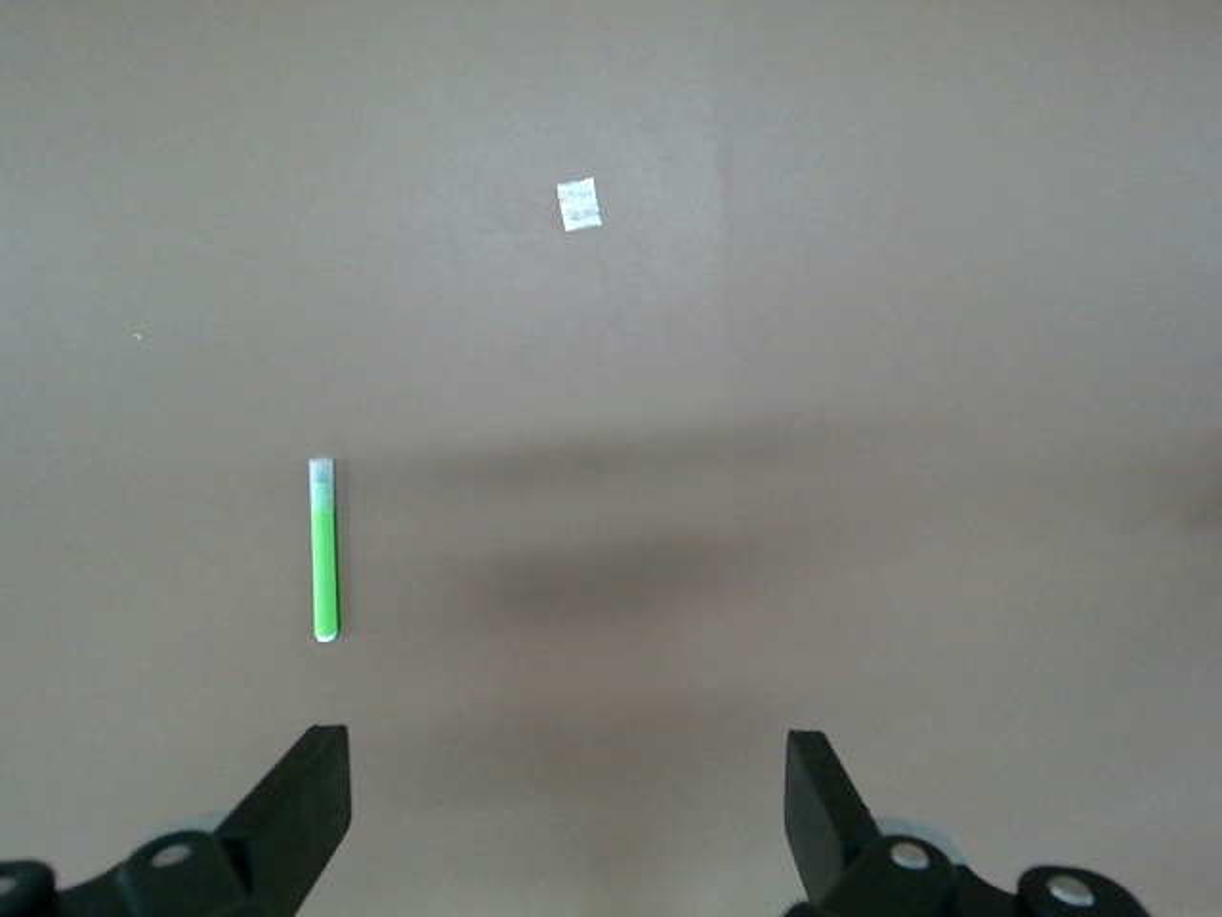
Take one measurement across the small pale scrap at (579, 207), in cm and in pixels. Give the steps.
Real size ≈ 2.9 cm
Edges: (574, 182), (583, 227)
Size in pixels = √((583 - 574)² + (227 - 182)²) = 46 px
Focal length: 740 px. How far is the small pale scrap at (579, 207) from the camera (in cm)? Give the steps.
Distance from the camera = focal length · real size / size in pixels = 740 · 2.9 / 46 = 46.7 cm
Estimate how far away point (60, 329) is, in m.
0.486
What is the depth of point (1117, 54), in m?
0.461
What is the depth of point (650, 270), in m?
0.484
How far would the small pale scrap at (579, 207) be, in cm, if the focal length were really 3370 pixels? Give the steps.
Distance from the camera = focal length · real size / size in pixels = 3370 · 2.9 / 46 = 212.5 cm
